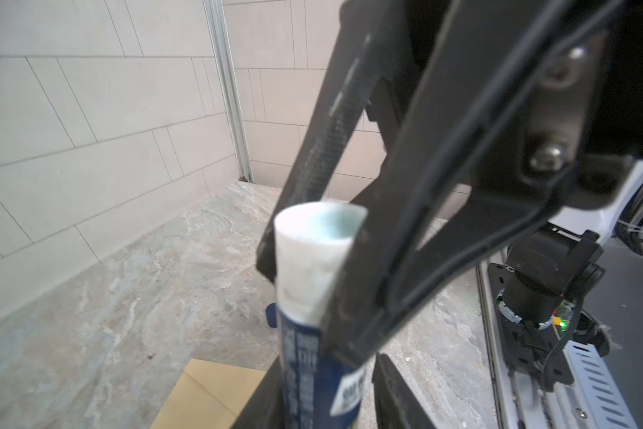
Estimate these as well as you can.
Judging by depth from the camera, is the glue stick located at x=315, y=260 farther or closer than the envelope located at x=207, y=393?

Closer.

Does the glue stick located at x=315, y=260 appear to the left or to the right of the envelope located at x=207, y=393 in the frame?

Right.

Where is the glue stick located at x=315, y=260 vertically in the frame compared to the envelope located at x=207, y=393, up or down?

Up.

